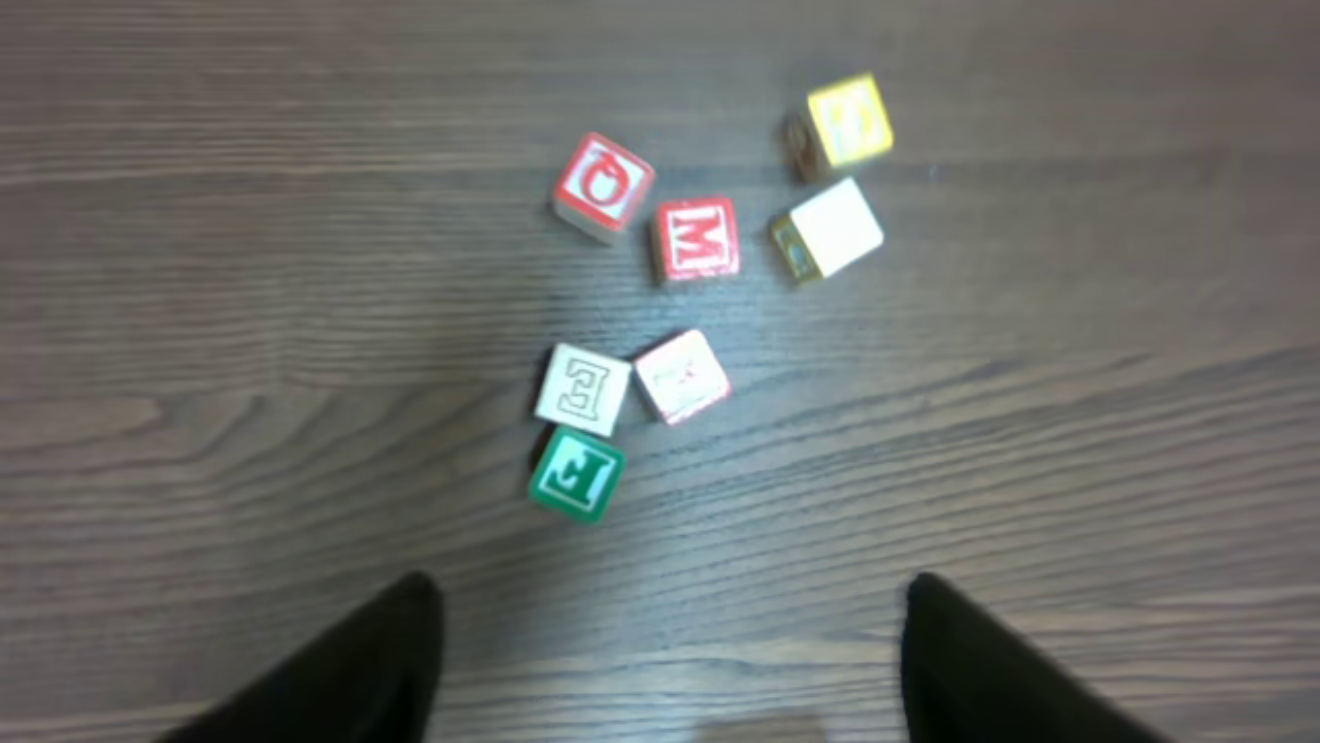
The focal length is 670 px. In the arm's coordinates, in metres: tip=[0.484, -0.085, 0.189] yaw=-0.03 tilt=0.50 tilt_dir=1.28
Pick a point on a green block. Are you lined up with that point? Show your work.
Green block: pixel (574, 477)
Spot straight below the gripper: (598, 470)
Error right in the image ≈ -0.009 m
Error up in the image ≈ -0.002 m
Image right, in the arm's axes = (cos(yaw), sin(yaw)) = (cos(-0.03), sin(-0.03)) = (1.000, -0.030)
Image up, in the arm's axes = (-sin(yaw), cos(yaw)) = (0.030, 1.000)
Move = error right * image right + error up * image up = -0.009 * (1.000, -0.030) + (-0.002) * (0.030, 1.000) = (-0.009, -0.002) m
Goal = tip + move = (0.484, -0.085) + (-0.009, -0.002) = (0.475, -0.087) m
Distance to move = sqrt((-0.009)^2 + (-0.002)^2) = 0.009 m
Lined up (within 0.02 m)? 0.009 < 0.02, so yes
